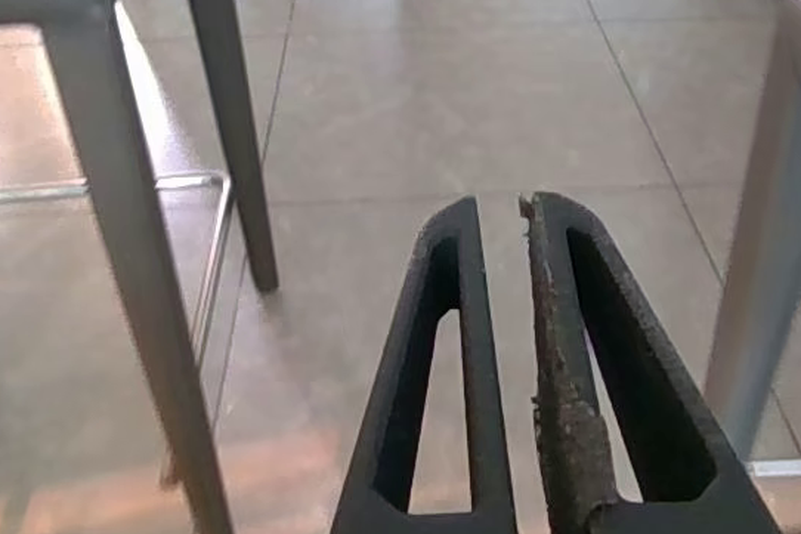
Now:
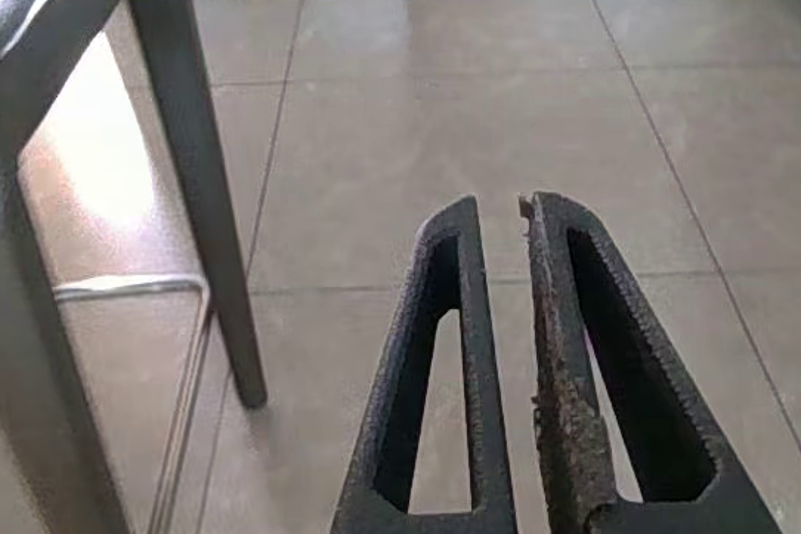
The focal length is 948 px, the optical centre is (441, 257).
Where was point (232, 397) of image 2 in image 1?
[248, 283]
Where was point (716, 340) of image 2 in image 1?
[668, 238]
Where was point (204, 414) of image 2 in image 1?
[225, 295]
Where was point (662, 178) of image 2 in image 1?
[627, 111]
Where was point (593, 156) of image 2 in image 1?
[566, 93]
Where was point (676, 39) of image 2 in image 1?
out of view
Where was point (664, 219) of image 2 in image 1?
[627, 144]
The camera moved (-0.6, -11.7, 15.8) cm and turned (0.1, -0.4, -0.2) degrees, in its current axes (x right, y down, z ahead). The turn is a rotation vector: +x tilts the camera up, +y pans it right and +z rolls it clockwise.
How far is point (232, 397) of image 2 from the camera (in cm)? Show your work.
Match in image 1: (248, 283)
Lens distortion: small
Corrected for the turn = (248, 283) rotated by (-0.1, 0.4, 0.2) degrees = (255, 284)
Shift in y = 284 − 397 = -113 px
Pixels from centre = 284 − 257 = 27 px
Depth = (focal length × move down − pixels from centre × move ahead) ÷ shift = (948 × (-11.7) − 27 × 15.8) ÷ (-113) = (-11091.6 − 426.6) ÷ (-113) = -11518.2 ÷ (-113) = 101.9 cm
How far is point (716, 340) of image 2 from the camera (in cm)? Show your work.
Match in image 1: (668, 238)
Lens distortion: small
Corrected for the turn = (668, 238) rotated by (-0.1, 0.4, 0.2) degrees = (675, 240)
Shift in y = 240 − 340 = -100 px
Pixels from centre = 240 − 257 = -17 px
Depth = (focal length × move down − pixels from centre × move ahead) ÷ shift = (948 × (-11.7) − (-17) × 15.8) ÷ (-100) = (-11091.6 − (-268.6)) ÷ (-100) = -10823 ÷ (-100) = 108.2 cm
